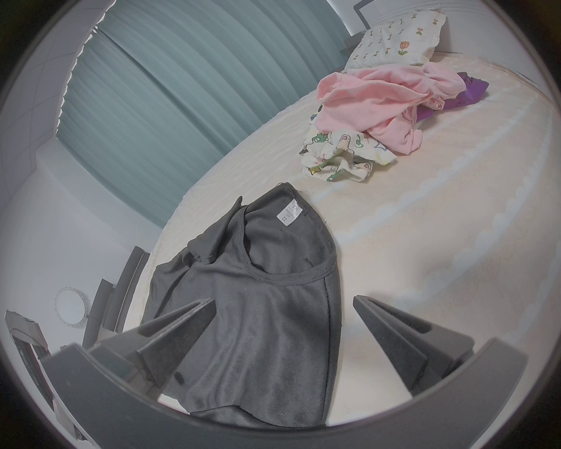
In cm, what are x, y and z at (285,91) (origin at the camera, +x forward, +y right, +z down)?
(104.8, 5.3, -116.1)

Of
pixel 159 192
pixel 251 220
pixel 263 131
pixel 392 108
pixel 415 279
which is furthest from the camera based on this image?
pixel 159 192

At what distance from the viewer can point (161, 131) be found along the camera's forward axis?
1136 millimetres

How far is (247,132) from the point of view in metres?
1.290

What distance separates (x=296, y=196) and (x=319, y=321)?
0.473ft

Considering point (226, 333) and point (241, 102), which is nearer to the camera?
point (226, 333)

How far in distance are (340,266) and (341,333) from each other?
59mm

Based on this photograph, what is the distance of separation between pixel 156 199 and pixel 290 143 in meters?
2.186

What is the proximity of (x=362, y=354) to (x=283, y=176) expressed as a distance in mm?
288

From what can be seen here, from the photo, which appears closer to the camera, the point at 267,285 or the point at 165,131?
the point at 267,285

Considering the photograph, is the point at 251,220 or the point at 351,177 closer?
the point at 351,177

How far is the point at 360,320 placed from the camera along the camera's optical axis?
0.316 ft

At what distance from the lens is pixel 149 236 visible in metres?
1.876

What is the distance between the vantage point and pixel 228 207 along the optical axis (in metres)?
0.376

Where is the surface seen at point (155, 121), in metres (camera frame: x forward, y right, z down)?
(1.044, -1.238, -1.027)

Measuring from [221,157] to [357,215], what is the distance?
162.1 cm

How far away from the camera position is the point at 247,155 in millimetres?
610

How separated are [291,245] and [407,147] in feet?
0.638

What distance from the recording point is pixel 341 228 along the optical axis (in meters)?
0.154

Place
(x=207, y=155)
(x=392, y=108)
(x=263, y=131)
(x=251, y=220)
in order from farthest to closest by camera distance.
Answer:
(x=207, y=155) > (x=263, y=131) > (x=251, y=220) > (x=392, y=108)

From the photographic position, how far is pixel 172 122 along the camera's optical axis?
3.611 ft

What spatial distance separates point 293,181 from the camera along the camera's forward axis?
25.9 cm

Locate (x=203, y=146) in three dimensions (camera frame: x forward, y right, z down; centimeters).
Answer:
(133.0, -77.0, -79.5)
